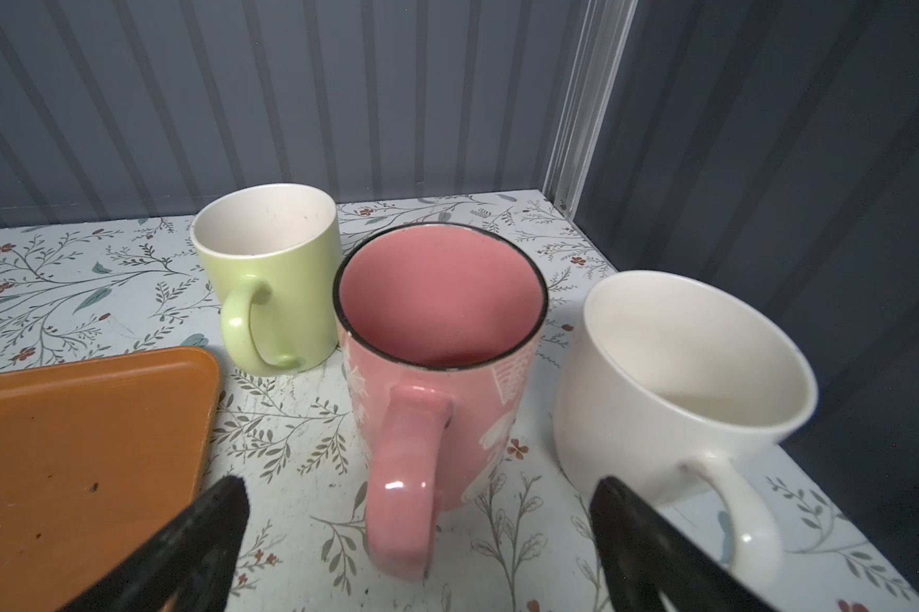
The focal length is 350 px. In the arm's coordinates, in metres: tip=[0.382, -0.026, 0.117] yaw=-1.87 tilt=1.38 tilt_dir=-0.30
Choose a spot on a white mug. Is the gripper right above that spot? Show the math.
White mug: pixel (689, 385)
Going straight down, the gripper lands at: (426, 497)
Error right in the picture ≈ 0.140 m
Error up in the picture ≈ 0.078 m
Picture right, in the arm's axes = (cos(yaw), sin(yaw)) = (cos(-1.87), sin(-1.87)) = (-0.295, -0.956)
Picture up, in the arm's axes = (-sin(yaw), cos(yaw)) = (0.956, -0.295)
Move = error right * picture right + error up * picture up = 0.140 * (-0.295, -0.956) + 0.078 * (0.956, -0.295) = (0.033, -0.157) m
New position = tip + move = (0.382, -0.026) + (0.033, -0.157) = (0.415, -0.183) m
Distance to move = sqrt(0.033^2 + (-0.157)^2) = 0.160 m
Lined up (within 0.02 m)? 0.160 >= 0.02, so no
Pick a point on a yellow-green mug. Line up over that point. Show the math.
Yellow-green mug: pixel (266, 241)
Going straight down, the gripper lands at: (426, 497)
Error right in the picture ≈ -0.112 m
Error up in the picture ≈ 0.175 m
Picture right, in the arm's axes = (cos(yaw), sin(yaw)) = (cos(-1.87), sin(-1.87)) = (-0.295, -0.956)
Picture up, in the arm's axes = (-sin(yaw), cos(yaw)) = (0.956, -0.295)
Move = error right * picture right + error up * picture up = -0.112 * (-0.295, -0.956) + 0.175 * (0.956, -0.295) = (0.200, 0.055) m
New position = tip + move = (0.382, -0.026) + (0.200, 0.055) = (0.582, 0.029) m
Distance to move = sqrt(0.200^2 + 0.055^2) = 0.207 m
Lined up before moving (within 0.02 m)? 0.207 >= 0.02, so no
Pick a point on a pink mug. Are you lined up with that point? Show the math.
Pink mug: pixel (441, 292)
Going straight down, the gripper lands at: (426, 497)
Error right in the picture ≈ 0.009 m
Error up in the picture ≈ 0.115 m
Picture right, in the arm's axes = (cos(yaw), sin(yaw)) = (cos(-1.87), sin(-1.87)) = (-0.295, -0.956)
Picture up, in the arm's axes = (-sin(yaw), cos(yaw)) = (0.956, -0.295)
Move = error right * picture right + error up * picture up = 0.009 * (-0.295, -0.956) + 0.115 * (0.956, -0.295) = (0.107, -0.043) m
New position = tip + move = (0.382, -0.026) + (0.107, -0.043) = (0.489, -0.069) m
Distance to move = sqrt(0.107^2 + (-0.043)^2) = 0.115 m
Lined up (within 0.02 m)? 0.115 >= 0.02, so no
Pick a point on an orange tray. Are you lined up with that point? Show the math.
Orange tray: pixel (70, 449)
Going straight down, the gripper lands at: (426, 497)
Error right in the picture ≈ -0.205 m
Error up in the picture ≈ 0.067 m
Picture right, in the arm's axes = (cos(yaw), sin(yaw)) = (cos(-1.87), sin(-1.87)) = (-0.295, -0.956)
Picture up, in the arm's axes = (-sin(yaw), cos(yaw)) = (0.956, -0.295)
Move = error right * picture right + error up * picture up = -0.205 * (-0.295, -0.956) + 0.067 * (0.956, -0.295) = (0.125, 0.176) m
New position = tip + move = (0.382, -0.026) + (0.125, 0.176) = (0.507, 0.150) m
Distance to move = sqrt(0.125^2 + 0.176^2) = 0.216 m
Lined up (within 0.02 m)? 0.216 >= 0.02, so no
